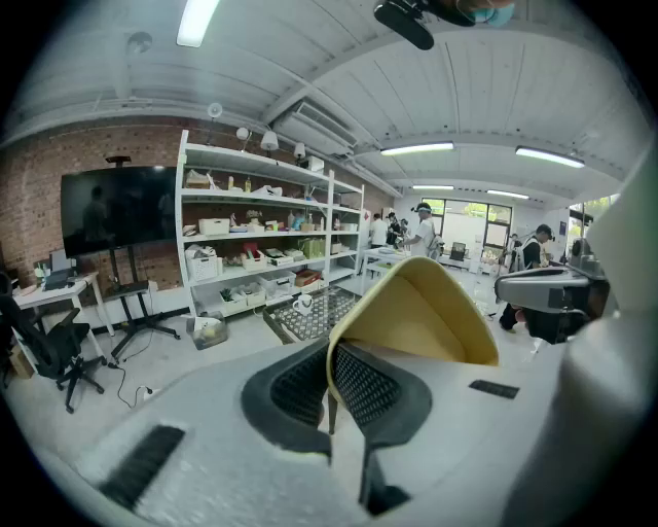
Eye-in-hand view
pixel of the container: (417, 315)
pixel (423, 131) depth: 1.9 meters
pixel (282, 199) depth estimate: 1.7 meters
